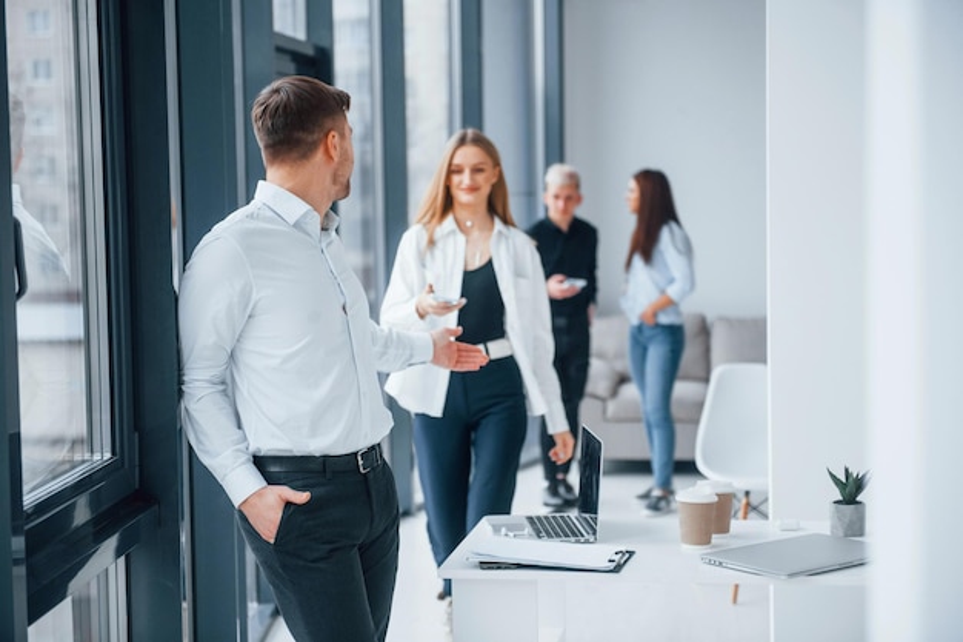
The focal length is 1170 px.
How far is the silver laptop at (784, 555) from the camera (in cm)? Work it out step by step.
Edge pixels: (703, 562), (865, 542)
True size ≈ 35.4 cm
Size in pixels = √((865 − 703)² + (562 − 542)²) = 163 px
Depth = focal length × true size ÷ size in pixels = 1170 × 35.4 ÷ 163 = 254.1 cm
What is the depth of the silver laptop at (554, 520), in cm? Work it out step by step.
Edge pixels: (493, 534), (597, 436)
True size ≈ 33.9 cm
Size in pixels = √((597 − 493)² + (534 − 436)²) = 143 px
Depth = focal length × true size ÷ size in pixels = 1170 × 33.9 ÷ 143 = 277.4 cm
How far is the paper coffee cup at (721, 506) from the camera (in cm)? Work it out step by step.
Edge pixels: (709, 480), (727, 534)
True size ≈ 13.5 cm
Size in pixels = √((727 − 709)² + (534 − 480)²) = 57 px
Depth = focal length × true size ÷ size in pixels = 1170 × 13.5 ÷ 57 = 277.1 cm
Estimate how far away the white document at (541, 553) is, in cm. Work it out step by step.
Edge pixels: (470, 551), (629, 559)
True size ≈ 34.6 cm
Size in pixels = √((629 − 470)² + (559 − 551)²) = 159 px
Depth = focal length × true size ÷ size in pixels = 1170 × 34.6 ÷ 159 = 254.6 cm
